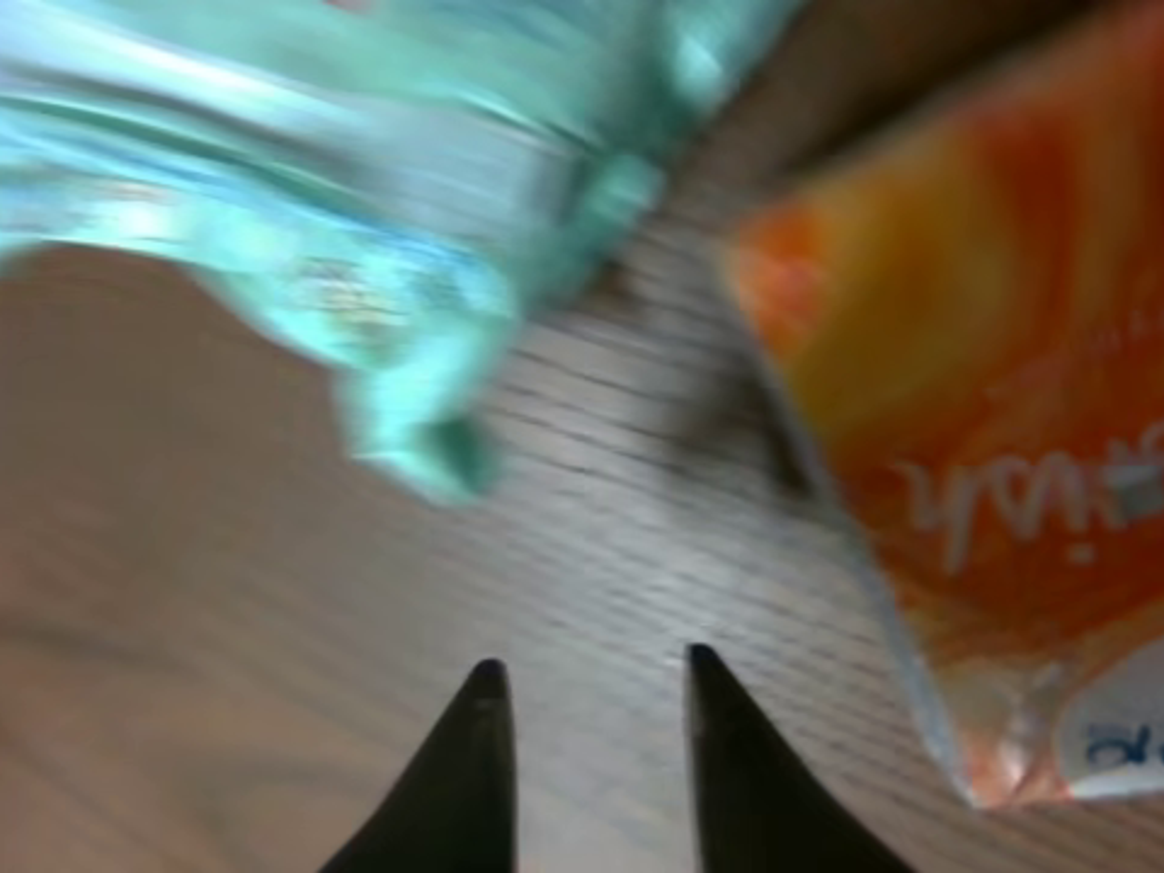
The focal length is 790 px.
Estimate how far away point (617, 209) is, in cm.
8.5
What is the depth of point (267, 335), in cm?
13.0
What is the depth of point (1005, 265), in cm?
6.3
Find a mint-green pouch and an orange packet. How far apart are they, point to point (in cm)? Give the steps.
Mint-green pouch: pixel (386, 158), depth ≈ 7.7 cm
Orange packet: pixel (1051, 294), depth ≈ 6.2 cm
Gap across the image ≈ 5.9 cm
Depth gap = 7.7 - 6.2 = 1.5 cm
Distance = √(gap across the image² + depth gap²) = √(5.9² + 1.5²) = 6.1 cm
